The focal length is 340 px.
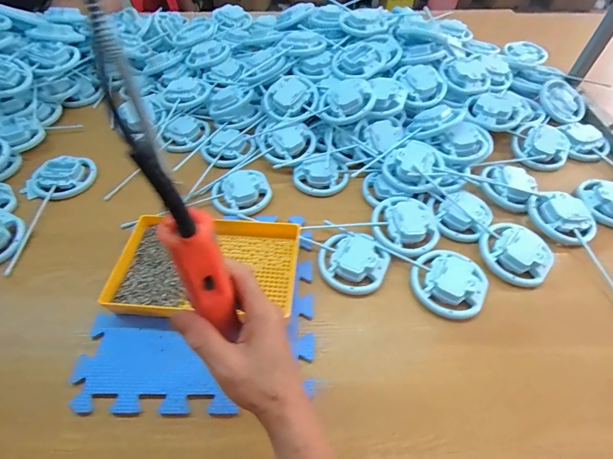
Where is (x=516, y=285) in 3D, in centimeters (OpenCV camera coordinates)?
(30.1, 8.0, 48.1)

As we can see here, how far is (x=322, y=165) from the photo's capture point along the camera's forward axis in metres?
0.595

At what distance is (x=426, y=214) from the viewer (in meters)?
0.513

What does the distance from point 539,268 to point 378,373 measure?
0.284 m

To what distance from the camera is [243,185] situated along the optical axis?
1.874 ft

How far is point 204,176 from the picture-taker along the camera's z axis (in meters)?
0.606

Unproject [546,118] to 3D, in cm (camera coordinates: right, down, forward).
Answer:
(50.9, -23.5, 71.1)

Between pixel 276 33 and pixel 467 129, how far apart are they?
50.8 cm

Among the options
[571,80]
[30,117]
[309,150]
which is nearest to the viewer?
[309,150]

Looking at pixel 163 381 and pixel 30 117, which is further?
pixel 30 117

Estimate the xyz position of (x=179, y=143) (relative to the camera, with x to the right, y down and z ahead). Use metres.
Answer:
(-0.252, -0.172, 0.669)

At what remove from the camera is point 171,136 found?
26.67 inches

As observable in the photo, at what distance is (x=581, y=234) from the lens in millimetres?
527

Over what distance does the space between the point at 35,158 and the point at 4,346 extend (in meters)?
0.376

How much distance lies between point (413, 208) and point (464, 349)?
210 millimetres

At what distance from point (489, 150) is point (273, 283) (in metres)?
0.455

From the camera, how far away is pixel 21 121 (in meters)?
0.662

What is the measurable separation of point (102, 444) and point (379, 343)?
0.343 m

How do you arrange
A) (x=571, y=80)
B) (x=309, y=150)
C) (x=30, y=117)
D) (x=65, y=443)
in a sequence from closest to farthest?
(x=65, y=443) → (x=309, y=150) → (x=30, y=117) → (x=571, y=80)

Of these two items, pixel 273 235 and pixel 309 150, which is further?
pixel 309 150

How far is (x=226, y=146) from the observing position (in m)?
0.638

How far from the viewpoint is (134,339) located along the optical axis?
43.0 centimetres

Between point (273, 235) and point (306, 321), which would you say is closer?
point (306, 321)
